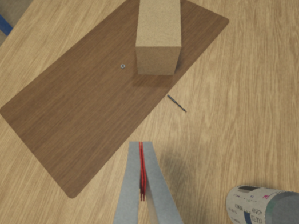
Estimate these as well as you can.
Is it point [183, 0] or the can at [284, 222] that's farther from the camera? Point [183, 0].
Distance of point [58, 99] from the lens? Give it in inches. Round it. About 14 in.
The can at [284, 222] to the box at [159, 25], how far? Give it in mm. About 346 mm.
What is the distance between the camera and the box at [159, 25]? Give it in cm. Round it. About 32 cm.
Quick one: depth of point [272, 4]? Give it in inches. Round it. About 19 in.
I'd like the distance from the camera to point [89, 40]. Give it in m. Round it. About 0.43 m.
